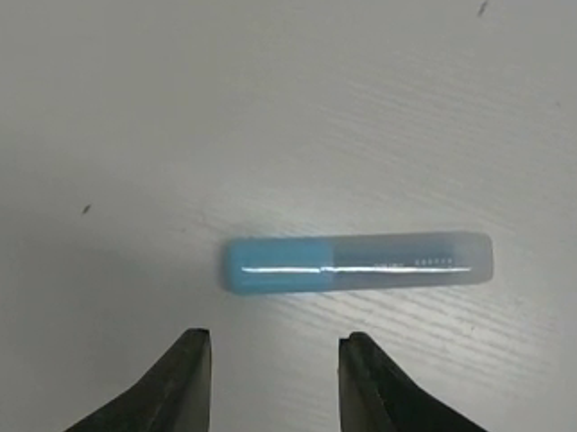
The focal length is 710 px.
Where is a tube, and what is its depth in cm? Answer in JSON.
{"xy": [355, 262], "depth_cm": 30.6}
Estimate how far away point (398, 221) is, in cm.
31.8
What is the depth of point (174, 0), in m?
0.316
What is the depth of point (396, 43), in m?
0.322
